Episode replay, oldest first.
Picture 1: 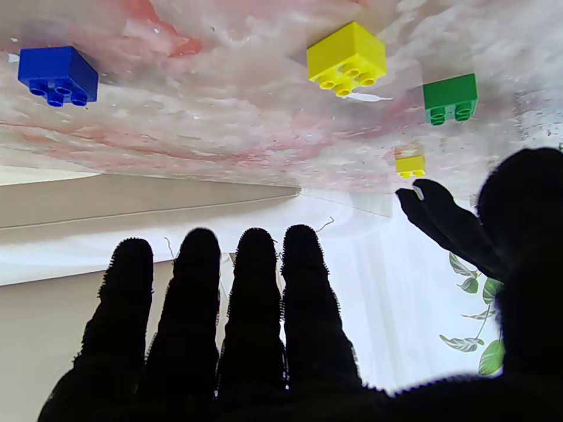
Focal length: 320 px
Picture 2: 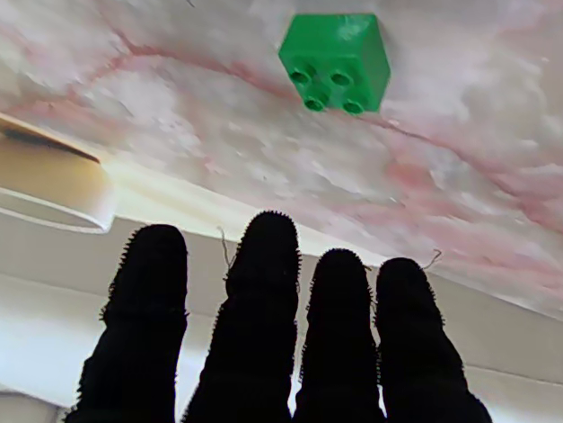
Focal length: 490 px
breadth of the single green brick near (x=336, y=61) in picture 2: 0.040 m
